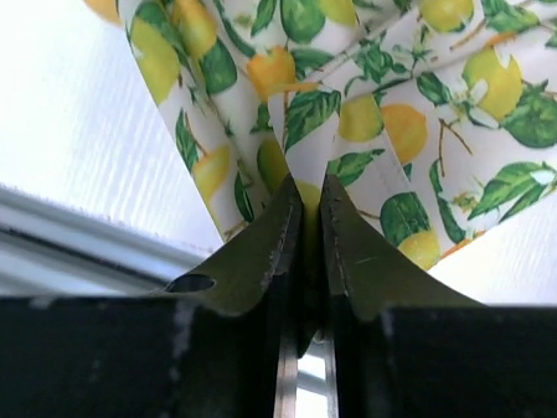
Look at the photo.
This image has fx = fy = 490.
Next: the spot at pixel (22, 200) or the skirt at pixel (405, 55), which is closer to the camera?
the skirt at pixel (405, 55)

What's the range from the camera to the spot at pixel (88, 206)?
0.257 m

Could you estimate how far the spot at pixel (134, 240) is from the camera?
0.257 m

Where along the depth axis is the spot at pixel (511, 127), counting from the camera?
0.195 m

